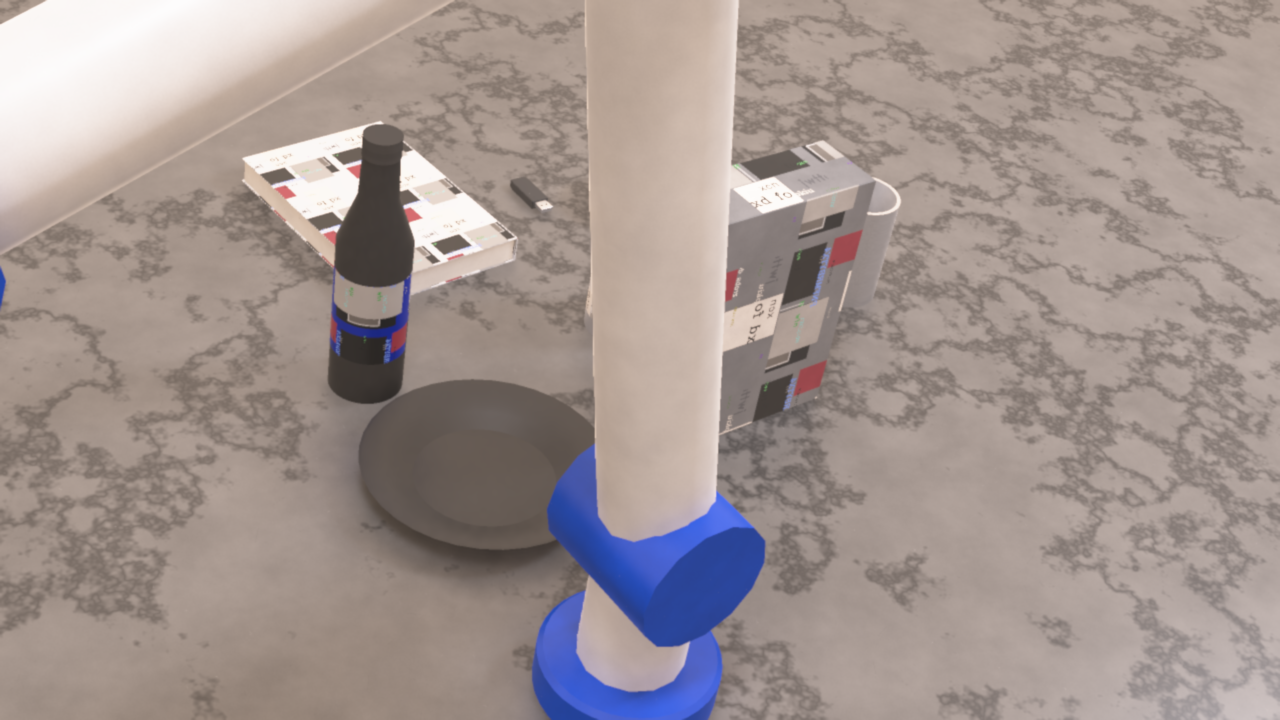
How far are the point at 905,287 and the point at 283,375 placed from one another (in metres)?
0.589

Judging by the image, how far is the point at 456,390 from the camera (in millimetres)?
1412

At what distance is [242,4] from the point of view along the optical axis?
0.678m

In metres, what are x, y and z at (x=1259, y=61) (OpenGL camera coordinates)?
(0.756, 0.364, -2.167)

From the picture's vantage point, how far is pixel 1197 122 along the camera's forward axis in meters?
2.014

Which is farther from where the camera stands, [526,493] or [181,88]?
[526,493]

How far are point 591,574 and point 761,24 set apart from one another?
1.070 m

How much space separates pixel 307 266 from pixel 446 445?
260mm

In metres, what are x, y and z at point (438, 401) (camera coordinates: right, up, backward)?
(-0.159, -0.033, -1.403)

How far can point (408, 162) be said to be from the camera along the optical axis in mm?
1652

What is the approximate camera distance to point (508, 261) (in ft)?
5.225

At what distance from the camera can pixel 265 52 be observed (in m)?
0.687

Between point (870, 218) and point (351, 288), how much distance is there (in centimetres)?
47.7

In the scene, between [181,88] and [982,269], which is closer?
[181,88]

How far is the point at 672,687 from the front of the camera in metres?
1.177

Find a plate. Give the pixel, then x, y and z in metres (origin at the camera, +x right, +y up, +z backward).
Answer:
(472, 460), at (-0.129, -0.078, -1.371)

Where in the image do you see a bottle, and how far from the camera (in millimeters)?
[372,278], 1336 millimeters

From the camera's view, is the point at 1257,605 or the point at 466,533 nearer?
the point at 466,533

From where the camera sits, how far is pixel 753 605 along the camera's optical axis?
4.261 ft
